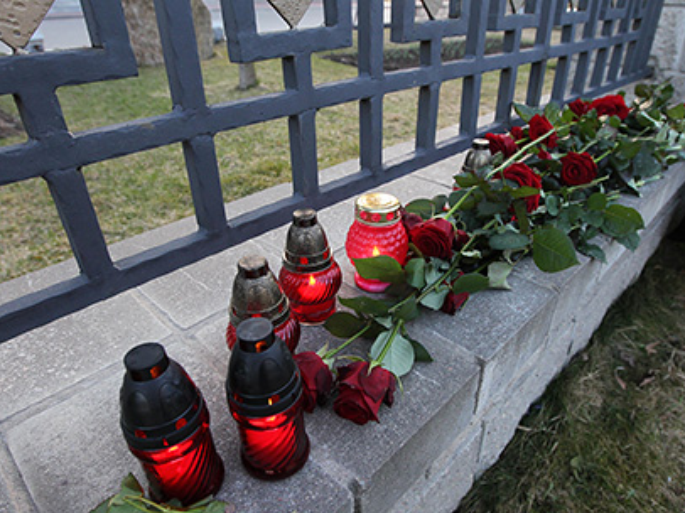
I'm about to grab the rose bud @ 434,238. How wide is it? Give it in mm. Around 57 mm across.
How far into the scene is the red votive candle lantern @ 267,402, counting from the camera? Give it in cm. I'd say 53.8 cm.
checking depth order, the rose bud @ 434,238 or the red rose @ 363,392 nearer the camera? The red rose.
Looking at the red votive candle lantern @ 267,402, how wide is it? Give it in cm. It's about 7.0 cm across.
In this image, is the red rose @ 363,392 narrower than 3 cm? No
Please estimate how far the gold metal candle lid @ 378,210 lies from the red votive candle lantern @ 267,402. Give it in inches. Somewhere around 13.9 in.
